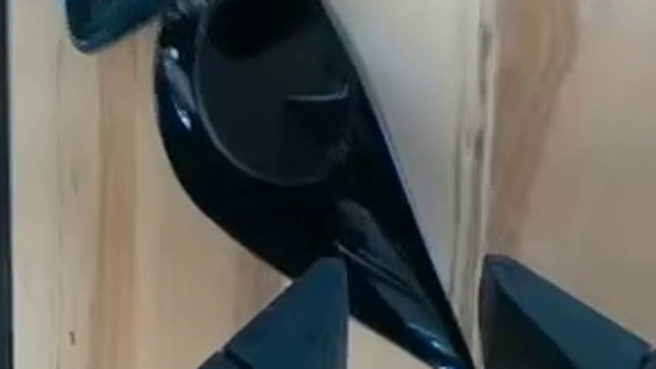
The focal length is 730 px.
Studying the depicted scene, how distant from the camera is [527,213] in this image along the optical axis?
0.403ft

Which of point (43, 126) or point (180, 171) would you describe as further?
point (43, 126)

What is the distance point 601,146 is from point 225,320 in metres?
0.090

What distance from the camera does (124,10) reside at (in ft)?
0.482

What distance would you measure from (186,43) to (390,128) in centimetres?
4.3

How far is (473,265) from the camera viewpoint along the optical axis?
13.0 centimetres

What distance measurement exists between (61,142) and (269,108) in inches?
3.15

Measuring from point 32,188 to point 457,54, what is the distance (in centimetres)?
12.7

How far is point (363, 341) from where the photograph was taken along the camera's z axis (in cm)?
14.4

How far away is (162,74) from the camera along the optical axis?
0.143 m

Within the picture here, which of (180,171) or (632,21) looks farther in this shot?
(180,171)

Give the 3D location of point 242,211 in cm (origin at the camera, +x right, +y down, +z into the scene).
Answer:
(-1.6, 0.5, 13.8)

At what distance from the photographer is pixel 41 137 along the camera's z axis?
0.194 metres

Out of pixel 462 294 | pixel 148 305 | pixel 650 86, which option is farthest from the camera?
pixel 148 305

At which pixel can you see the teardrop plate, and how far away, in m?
[272, 115], 0.135 m

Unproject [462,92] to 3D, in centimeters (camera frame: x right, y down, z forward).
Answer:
(2.4, -1.6, 12.7)

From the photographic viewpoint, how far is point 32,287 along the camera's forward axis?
0.202 meters

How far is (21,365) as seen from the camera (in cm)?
20.9
